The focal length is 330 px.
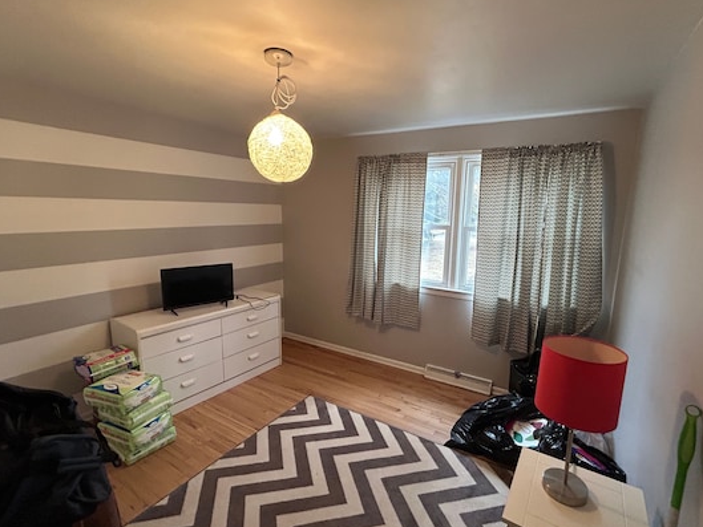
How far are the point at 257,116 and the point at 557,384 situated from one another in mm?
2696

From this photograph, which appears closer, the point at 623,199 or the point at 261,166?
the point at 261,166

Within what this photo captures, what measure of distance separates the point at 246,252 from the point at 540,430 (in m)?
3.01

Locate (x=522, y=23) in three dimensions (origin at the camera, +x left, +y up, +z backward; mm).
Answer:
(-663, 921, -1247)

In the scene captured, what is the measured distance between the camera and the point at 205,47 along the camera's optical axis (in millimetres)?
1574

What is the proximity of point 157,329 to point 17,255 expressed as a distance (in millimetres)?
880

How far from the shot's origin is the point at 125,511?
5.68 feet

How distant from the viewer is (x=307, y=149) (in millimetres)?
1717

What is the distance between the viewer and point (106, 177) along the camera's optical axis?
248 centimetres

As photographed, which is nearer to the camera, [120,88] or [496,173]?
[120,88]

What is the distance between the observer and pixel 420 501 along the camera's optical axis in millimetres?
1764

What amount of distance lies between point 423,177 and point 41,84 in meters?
2.66

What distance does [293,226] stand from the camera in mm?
3871

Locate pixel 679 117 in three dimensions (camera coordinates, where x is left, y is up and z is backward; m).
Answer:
(-1.43, 0.63, -1.36)

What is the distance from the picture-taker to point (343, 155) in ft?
11.2

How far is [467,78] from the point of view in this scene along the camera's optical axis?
181cm

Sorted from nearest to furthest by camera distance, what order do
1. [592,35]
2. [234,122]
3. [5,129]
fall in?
[592,35] → [5,129] → [234,122]

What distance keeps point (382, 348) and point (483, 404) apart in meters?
1.27

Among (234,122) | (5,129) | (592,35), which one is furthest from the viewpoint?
(234,122)

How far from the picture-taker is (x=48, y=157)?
2213 mm

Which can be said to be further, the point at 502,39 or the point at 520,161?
the point at 520,161

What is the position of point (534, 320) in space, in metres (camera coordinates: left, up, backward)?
(-1.45, -0.45, -2.50)

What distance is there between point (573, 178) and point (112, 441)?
3519 mm
